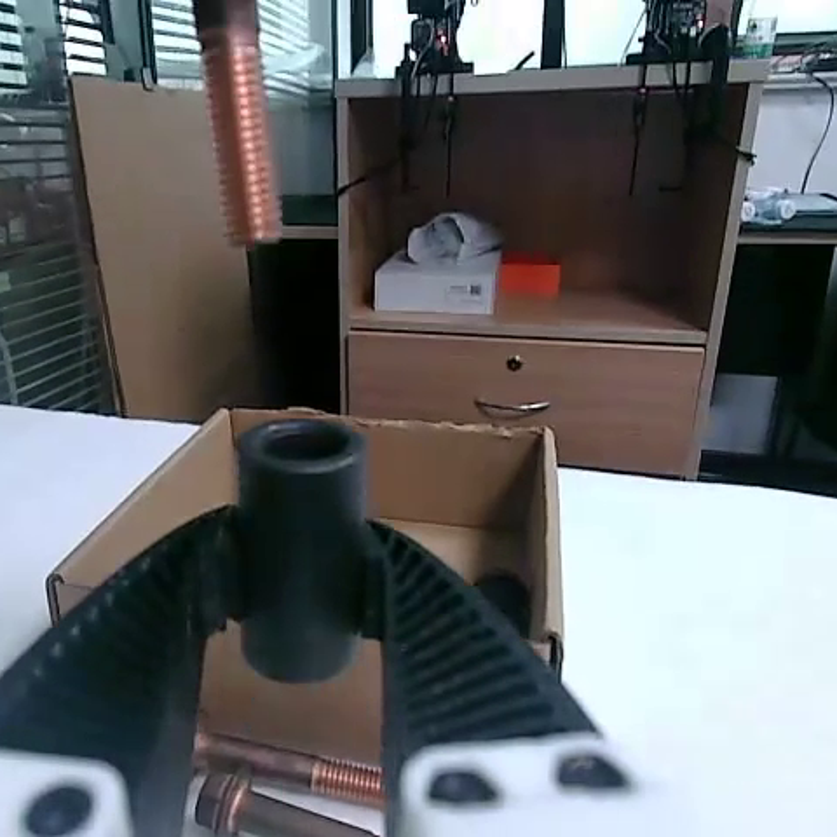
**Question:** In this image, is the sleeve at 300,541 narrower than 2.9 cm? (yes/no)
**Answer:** yes

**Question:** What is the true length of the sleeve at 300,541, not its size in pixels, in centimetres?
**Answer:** I'd guess 4.1 cm.

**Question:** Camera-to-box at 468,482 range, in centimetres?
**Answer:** Depth: 33.1 cm.

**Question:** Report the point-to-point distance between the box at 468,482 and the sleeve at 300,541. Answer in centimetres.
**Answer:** Around 22.9 cm.

